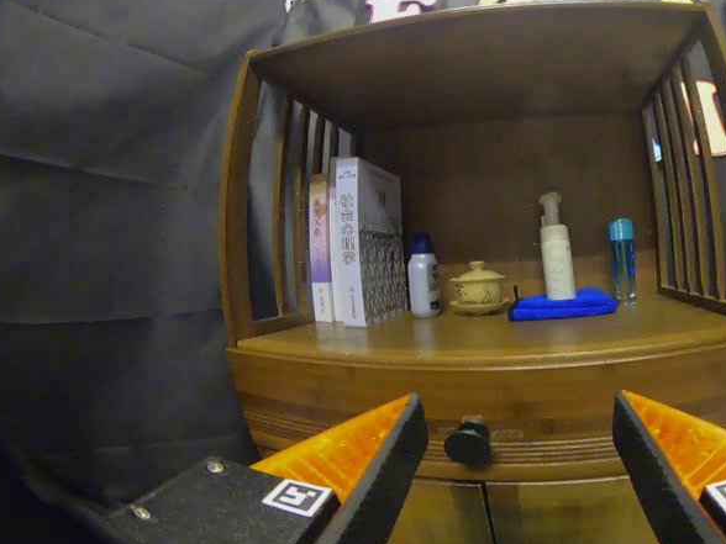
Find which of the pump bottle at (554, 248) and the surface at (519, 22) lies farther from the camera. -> The more distant is the pump bottle at (554, 248).
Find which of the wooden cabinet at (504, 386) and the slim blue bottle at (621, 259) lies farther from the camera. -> The more distant is the slim blue bottle.
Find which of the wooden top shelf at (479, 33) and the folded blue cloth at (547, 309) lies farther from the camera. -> The more distant is the folded blue cloth.
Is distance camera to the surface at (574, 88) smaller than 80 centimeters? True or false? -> True
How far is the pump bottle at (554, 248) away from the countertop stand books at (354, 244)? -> I get 34.1 centimeters.
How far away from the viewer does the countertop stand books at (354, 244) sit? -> Maybe 56.6 centimeters.
